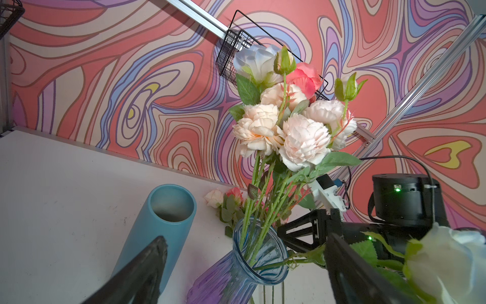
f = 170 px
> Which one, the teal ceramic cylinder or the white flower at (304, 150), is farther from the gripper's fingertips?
The teal ceramic cylinder
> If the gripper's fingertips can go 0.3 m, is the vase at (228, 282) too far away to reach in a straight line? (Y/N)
N
